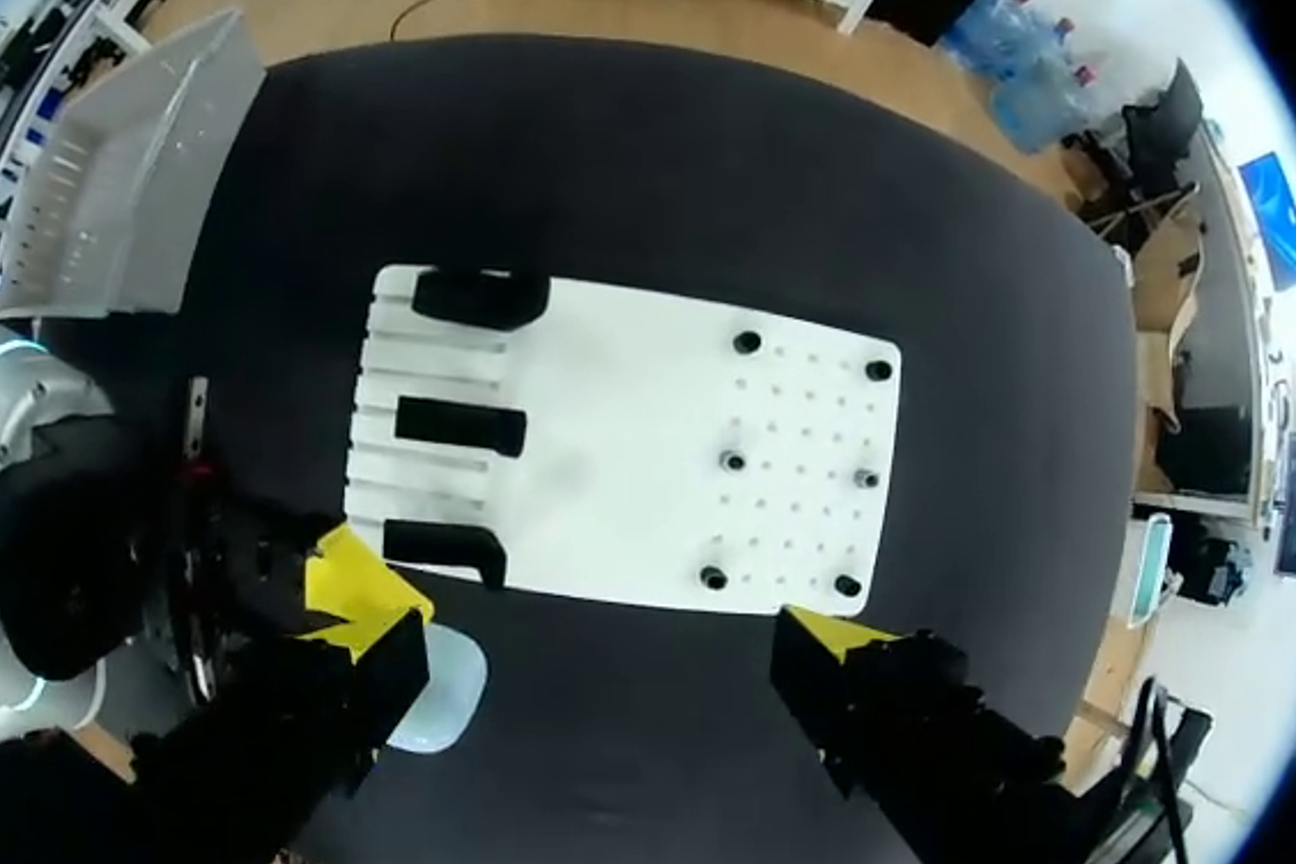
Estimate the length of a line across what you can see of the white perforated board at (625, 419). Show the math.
True size: about 15.7 cm
Edge pixels: (598, 598), (645, 294)
Apparent size = sqrt((645 - 598)^2 + (598 - 294)^2) = 308 px
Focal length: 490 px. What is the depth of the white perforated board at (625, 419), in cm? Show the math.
Distance = focal length * true size / apparent size = 490 * 15.7 / 308 = 25.0 cm
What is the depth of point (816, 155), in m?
0.244
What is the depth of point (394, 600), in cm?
12.4
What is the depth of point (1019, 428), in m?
0.254
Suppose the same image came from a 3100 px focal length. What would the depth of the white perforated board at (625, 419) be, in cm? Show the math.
Distance = focal length * true size / apparent size = 3100 * 15.7 / 308 = 158.0 cm
